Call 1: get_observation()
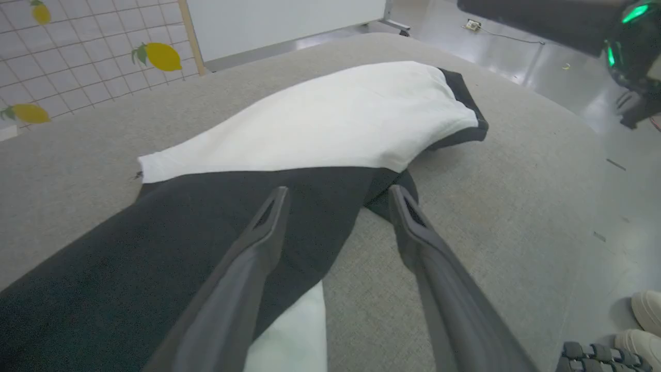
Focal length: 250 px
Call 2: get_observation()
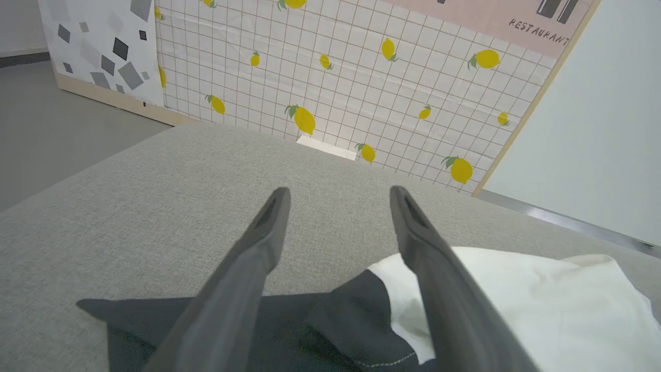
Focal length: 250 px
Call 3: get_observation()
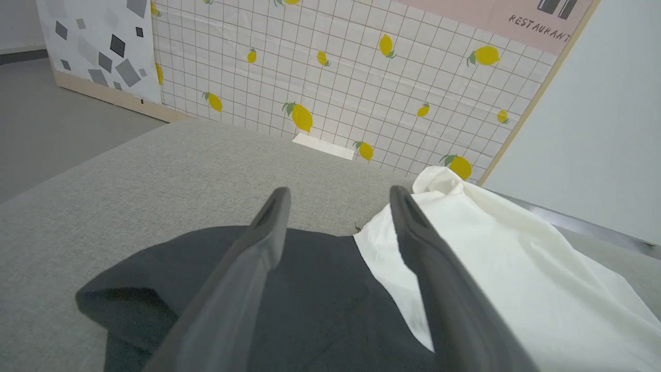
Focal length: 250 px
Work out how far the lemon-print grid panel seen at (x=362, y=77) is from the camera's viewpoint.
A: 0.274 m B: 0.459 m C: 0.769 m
C
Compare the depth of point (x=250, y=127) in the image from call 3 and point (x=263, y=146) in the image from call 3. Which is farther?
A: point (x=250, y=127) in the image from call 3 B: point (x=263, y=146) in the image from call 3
A
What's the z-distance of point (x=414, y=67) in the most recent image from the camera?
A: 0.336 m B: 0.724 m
B
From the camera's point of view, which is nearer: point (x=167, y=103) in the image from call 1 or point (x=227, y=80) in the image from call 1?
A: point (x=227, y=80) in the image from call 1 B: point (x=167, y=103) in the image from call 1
B
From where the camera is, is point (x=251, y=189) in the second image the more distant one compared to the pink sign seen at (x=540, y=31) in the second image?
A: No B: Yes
A
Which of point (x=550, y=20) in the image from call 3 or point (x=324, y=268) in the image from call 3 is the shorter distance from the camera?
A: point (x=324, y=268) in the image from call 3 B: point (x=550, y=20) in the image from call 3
A
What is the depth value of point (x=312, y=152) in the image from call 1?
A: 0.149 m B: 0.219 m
B
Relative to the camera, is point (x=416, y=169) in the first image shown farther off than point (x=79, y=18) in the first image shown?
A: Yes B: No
B
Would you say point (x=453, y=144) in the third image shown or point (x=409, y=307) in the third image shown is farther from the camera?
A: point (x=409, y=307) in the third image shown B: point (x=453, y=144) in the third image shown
B
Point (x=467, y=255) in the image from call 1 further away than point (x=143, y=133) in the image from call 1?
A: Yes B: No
B
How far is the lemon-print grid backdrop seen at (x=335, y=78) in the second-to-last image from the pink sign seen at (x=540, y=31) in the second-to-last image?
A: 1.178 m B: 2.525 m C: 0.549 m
C
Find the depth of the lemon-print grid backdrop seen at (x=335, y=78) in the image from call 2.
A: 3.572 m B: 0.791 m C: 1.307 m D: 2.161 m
B
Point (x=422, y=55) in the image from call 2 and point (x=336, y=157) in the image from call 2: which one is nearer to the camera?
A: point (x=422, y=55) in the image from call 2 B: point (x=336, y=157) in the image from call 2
B
